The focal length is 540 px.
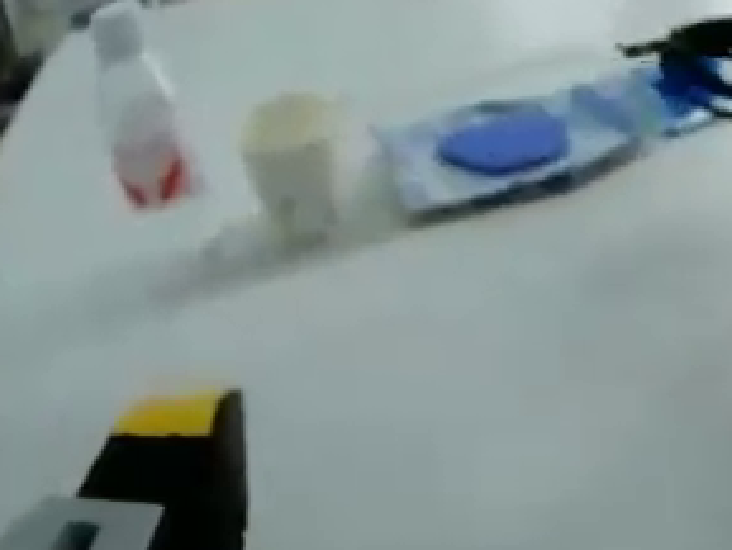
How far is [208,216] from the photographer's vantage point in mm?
397

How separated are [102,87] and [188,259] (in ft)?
0.447

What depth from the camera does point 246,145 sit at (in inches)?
12.35

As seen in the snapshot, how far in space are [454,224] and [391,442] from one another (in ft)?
0.526

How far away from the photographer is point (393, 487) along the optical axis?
0.235m

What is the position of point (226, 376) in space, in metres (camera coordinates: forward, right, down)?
(0.293, -0.080, 0.058)

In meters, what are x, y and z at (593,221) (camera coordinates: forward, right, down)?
(0.332, 0.150, -0.034)

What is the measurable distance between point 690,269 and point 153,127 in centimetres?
32.9

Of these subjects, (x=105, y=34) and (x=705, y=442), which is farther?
(x=105, y=34)

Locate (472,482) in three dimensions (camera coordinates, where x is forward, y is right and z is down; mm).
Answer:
(229, 42, 95)

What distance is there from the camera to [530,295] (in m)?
0.299

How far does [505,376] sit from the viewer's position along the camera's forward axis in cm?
26.6

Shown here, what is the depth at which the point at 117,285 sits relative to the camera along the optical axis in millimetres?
358

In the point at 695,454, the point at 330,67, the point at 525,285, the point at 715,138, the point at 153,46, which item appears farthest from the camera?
the point at 153,46

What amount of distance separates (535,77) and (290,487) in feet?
1.441

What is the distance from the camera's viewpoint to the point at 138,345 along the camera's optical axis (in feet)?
1.037

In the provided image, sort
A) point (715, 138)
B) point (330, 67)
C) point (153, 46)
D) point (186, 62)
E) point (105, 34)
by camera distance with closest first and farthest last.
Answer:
1. point (105, 34)
2. point (715, 138)
3. point (330, 67)
4. point (186, 62)
5. point (153, 46)

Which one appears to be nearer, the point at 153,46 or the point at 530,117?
the point at 530,117

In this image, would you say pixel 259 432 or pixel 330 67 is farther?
pixel 330 67

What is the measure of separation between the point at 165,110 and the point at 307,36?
0.420 meters

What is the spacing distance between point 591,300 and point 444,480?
136 millimetres

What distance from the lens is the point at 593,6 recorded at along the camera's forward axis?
63.5cm

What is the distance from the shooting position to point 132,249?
1.254ft
